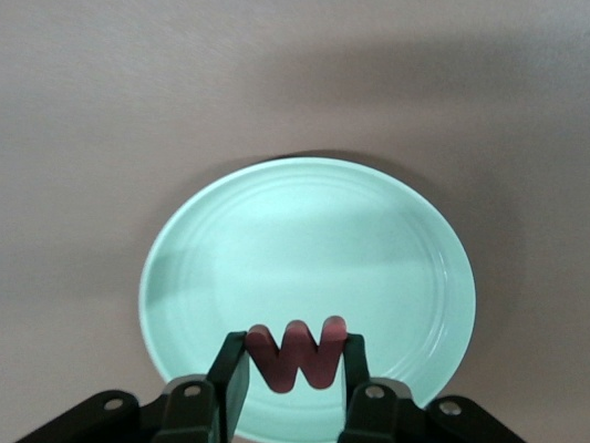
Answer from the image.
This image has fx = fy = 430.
Seen from the camera, the spot at pixel column 365, row 411 lies at a depth of 10.9 cm.
In camera coordinates, the spot at pixel column 382, row 206 has a depth of 24.9 cm.
From the viewpoint of this photo, the spot at pixel column 358, row 8 is 22.2 cm away.
Relative to the camera, the spot at pixel column 275, row 312 sits at a depth of 28.4 cm.
From the viewpoint of this photo, the spot at pixel column 22, row 29 is 23.3 cm away.
Of the spot at pixel column 580, row 265 and the spot at pixel column 66, row 370, the one with the larger depth is the spot at pixel column 66, row 370.
Measured in 3D, the distance from the spot at pixel column 358, row 8 to the spot at pixel column 365, row 411 is 19.8 cm.
